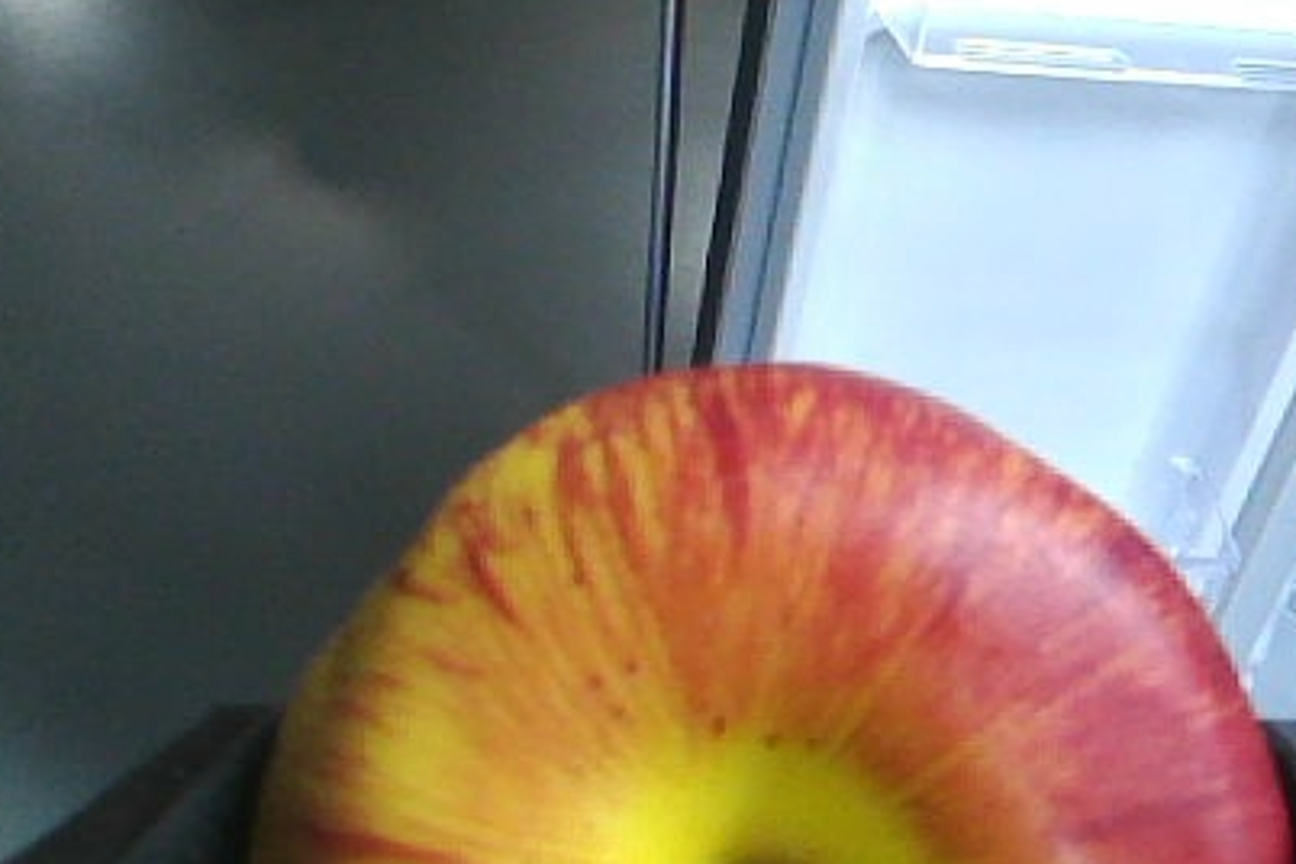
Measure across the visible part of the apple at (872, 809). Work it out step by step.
Real size ≈ 6.2 cm
Edges: (259, 809), (1281, 809)
Size in pixels = 1281 - 259 = 1022 px
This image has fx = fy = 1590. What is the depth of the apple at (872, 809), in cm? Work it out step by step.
Distance = focal length · real size / size in pixels = 1590 · 6.2 / 1022 = 9.6 cm
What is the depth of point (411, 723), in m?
0.093
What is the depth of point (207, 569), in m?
1.869
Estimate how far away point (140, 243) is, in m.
2.355
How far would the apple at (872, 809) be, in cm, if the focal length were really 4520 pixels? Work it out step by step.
Distance = focal length · real size / size in pixels = 4520 · 6.2 / 1022 = 27.4 cm
